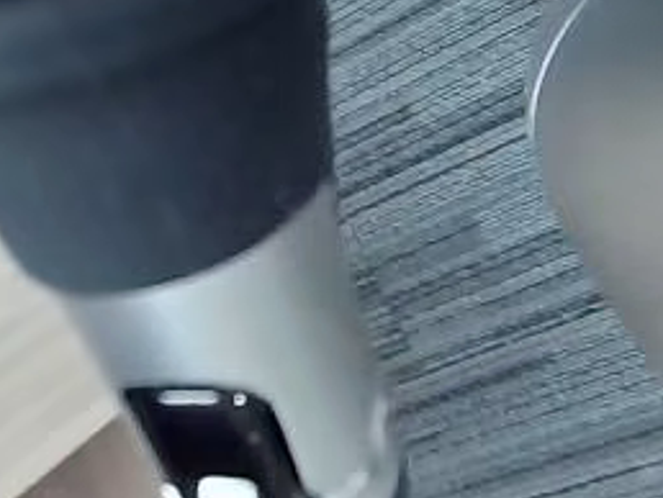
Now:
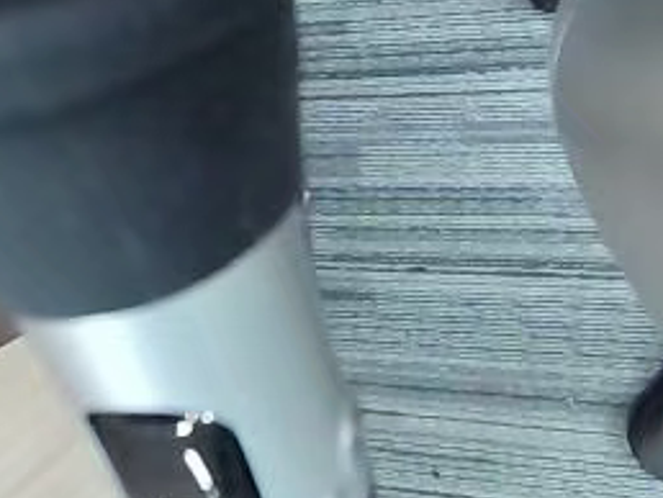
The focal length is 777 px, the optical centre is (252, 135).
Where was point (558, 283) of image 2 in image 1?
out of view
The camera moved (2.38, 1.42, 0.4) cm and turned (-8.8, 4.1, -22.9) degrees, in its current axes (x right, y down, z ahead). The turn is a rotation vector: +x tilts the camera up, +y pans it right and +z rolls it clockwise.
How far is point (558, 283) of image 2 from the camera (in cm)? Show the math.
Same point in image 1: out of view, so can't triangulate
Estimated depth ≈ 57.1 cm
